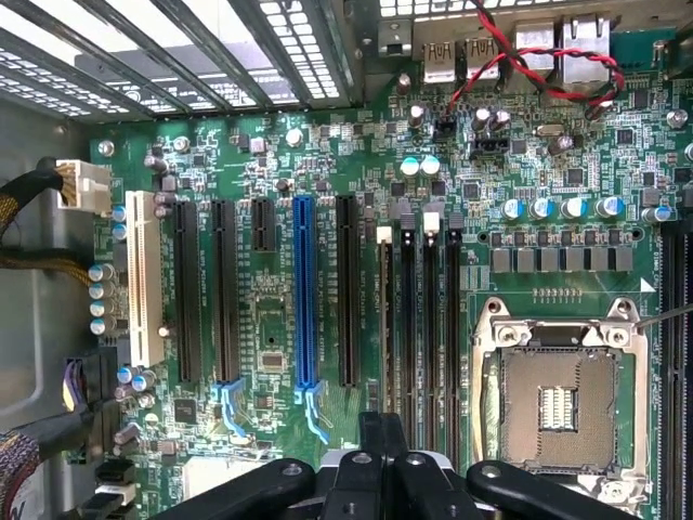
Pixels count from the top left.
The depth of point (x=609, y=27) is 6.3 in.
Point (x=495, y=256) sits 7.6 in from the camera.
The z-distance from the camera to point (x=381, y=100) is 8.0 in.
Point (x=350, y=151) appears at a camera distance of 8.1 in.
